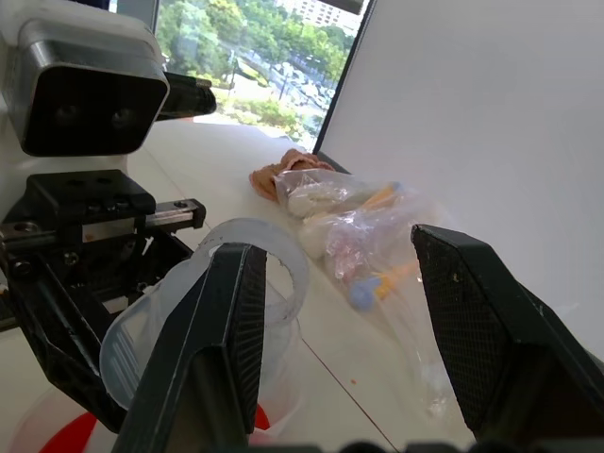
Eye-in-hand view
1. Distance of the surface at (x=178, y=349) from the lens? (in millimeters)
60 millimeters from the camera.
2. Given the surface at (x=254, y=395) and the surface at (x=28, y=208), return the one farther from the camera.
Probably the surface at (x=28, y=208).
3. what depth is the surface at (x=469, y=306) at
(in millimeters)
70 millimeters.
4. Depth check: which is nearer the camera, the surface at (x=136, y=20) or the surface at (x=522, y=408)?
The surface at (x=522, y=408) is nearer.
